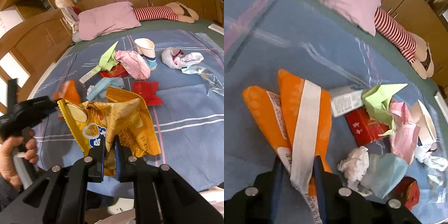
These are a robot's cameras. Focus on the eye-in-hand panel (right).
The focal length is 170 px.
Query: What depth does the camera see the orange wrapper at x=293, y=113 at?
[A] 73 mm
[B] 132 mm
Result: [B] 132 mm
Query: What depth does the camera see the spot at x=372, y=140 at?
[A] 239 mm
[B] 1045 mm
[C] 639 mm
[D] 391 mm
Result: [A] 239 mm
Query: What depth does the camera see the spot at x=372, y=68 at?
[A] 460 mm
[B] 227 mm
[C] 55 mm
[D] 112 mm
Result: [A] 460 mm
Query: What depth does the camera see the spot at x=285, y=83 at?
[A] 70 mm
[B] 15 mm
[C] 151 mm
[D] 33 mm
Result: [C] 151 mm
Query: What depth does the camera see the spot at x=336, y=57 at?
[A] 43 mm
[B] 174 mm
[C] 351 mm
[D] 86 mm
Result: [C] 351 mm
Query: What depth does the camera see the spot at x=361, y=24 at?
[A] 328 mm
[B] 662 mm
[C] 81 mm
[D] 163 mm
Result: [B] 662 mm
